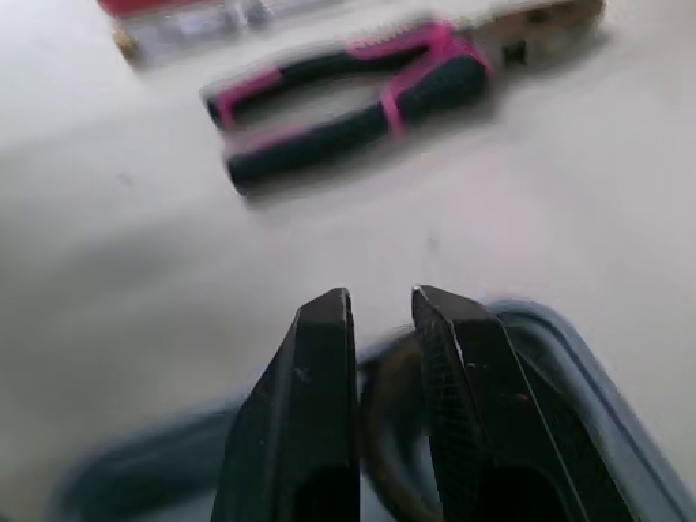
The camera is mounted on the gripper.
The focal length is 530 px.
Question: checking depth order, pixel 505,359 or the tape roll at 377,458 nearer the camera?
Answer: pixel 505,359

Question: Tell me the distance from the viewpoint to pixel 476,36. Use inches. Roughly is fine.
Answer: 8

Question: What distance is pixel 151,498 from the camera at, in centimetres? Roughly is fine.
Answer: 12

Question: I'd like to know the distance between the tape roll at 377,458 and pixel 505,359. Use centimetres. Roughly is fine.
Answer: 5

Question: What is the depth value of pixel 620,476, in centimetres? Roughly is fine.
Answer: 10

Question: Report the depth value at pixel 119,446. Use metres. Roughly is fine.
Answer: 0.12

